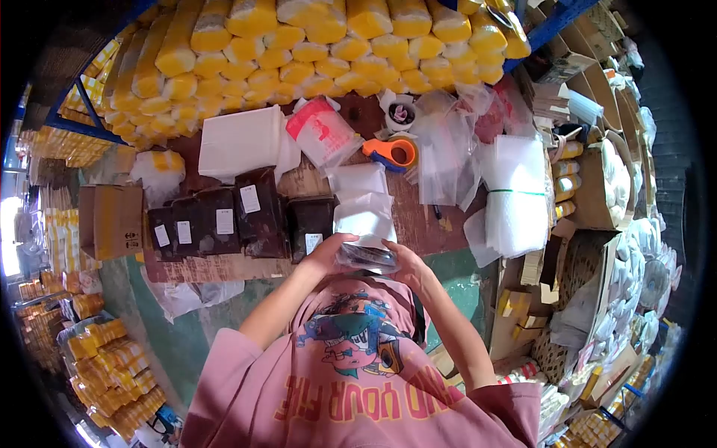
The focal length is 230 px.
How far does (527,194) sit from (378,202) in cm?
48.8

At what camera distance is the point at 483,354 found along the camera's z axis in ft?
1.031

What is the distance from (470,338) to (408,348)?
0.540 ft

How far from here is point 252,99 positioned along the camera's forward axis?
578 mm

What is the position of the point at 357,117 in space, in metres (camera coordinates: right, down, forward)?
(0.025, -0.331, 0.687)

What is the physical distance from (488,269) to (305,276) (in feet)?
4.823

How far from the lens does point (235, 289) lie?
1316 millimetres

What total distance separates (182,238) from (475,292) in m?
1.734

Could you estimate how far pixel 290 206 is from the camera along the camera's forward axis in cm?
68.0

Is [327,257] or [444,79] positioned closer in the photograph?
[327,257]

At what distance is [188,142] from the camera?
66.6 cm

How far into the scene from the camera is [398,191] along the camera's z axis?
70.5 cm

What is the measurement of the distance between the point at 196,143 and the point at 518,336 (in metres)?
2.320

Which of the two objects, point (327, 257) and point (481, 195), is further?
point (481, 195)

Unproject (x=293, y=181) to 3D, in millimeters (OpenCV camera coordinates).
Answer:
(-174, -123, 697)

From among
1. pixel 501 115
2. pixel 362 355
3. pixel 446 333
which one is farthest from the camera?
pixel 501 115

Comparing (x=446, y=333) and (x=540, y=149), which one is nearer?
(x=446, y=333)

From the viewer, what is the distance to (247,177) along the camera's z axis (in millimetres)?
553

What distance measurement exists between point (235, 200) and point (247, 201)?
4.6cm

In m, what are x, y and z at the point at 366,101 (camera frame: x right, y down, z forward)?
(0.058, -0.395, 0.688)

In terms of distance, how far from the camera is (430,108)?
2.103 feet

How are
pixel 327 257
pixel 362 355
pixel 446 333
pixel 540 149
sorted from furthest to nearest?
pixel 540 149 → pixel 327 257 → pixel 446 333 → pixel 362 355

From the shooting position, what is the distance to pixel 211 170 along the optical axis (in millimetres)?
617
